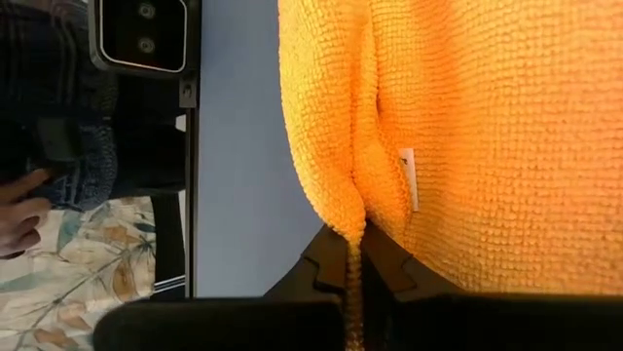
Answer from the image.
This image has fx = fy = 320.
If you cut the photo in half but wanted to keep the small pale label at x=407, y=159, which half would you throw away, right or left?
left
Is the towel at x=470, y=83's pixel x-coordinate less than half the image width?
no
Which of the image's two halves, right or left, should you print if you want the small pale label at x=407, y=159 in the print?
right
